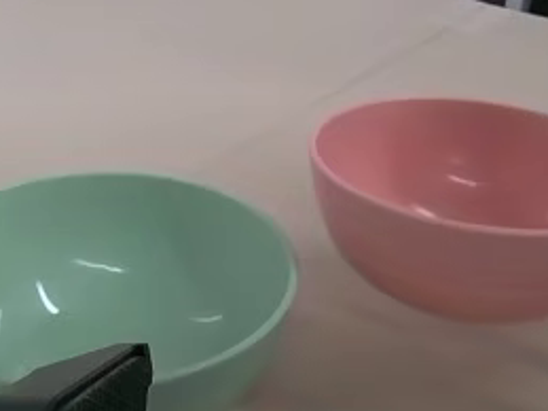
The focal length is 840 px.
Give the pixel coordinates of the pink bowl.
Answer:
(458,206)

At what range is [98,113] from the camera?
21.47 inches

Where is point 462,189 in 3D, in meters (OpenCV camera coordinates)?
(0.091, -0.007, 0.401)

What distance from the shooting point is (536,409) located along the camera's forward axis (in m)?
0.305

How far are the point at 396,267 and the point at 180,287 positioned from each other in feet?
0.297

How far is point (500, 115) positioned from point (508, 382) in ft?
0.453

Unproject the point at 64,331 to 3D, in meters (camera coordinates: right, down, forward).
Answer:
(-0.083, 0.051, 0.337)

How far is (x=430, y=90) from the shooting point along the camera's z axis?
0.621 meters

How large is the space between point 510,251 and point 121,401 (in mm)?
220

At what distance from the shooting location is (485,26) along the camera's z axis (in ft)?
2.562

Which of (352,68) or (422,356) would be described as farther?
(352,68)

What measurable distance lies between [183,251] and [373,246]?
8.3 centimetres

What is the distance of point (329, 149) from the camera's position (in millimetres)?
368

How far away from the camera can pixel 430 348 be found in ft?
1.093

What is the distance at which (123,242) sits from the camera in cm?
36.1

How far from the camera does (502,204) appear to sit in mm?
395

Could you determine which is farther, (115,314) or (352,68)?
(352,68)
